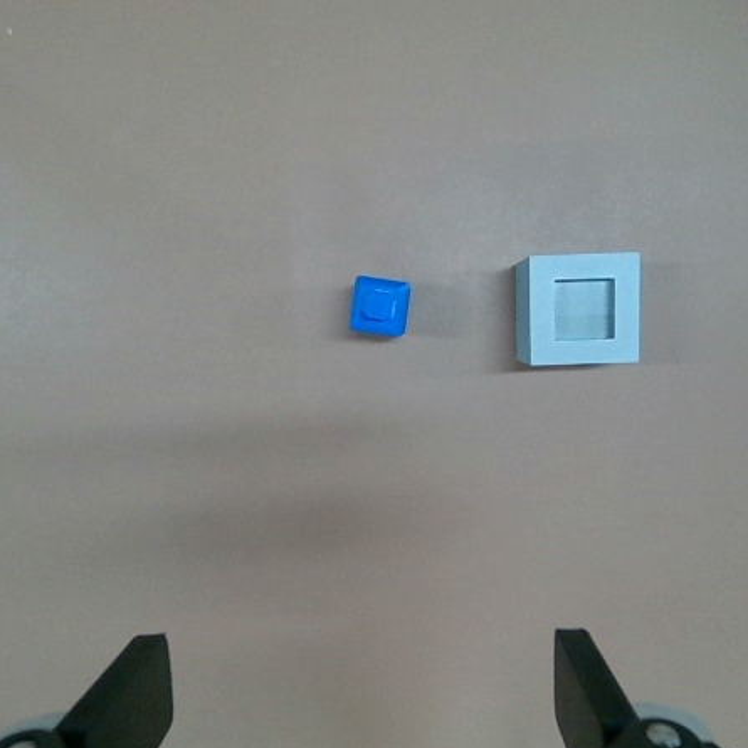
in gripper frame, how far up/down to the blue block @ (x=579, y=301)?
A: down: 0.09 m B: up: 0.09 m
B
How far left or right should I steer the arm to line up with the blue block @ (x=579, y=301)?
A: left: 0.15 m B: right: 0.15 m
B
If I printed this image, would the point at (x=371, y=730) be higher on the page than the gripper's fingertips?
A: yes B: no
B
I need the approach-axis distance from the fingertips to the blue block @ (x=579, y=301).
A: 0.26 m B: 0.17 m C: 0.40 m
C
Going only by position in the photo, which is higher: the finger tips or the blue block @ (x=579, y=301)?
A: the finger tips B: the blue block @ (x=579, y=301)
B
